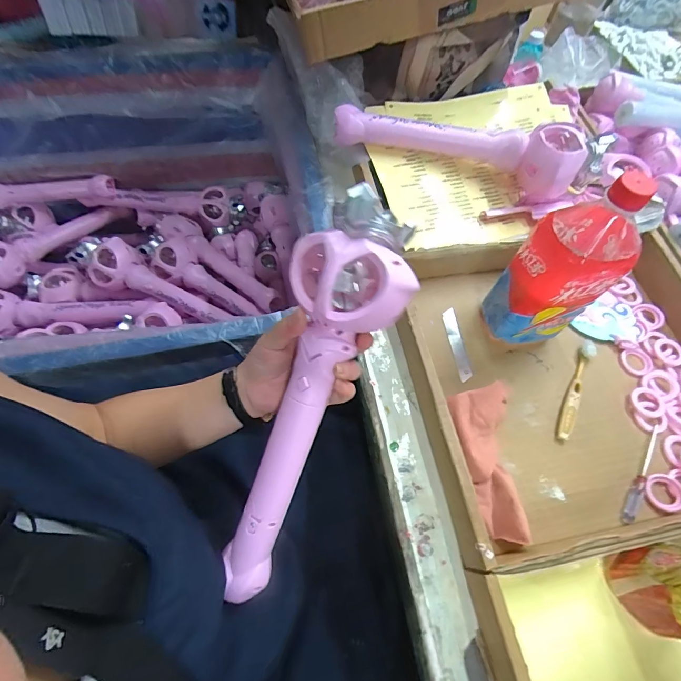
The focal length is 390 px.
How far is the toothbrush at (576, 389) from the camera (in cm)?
45.9
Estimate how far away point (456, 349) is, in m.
0.48
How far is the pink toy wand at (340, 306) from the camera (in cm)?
32.6
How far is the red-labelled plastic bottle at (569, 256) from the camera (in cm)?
40.7
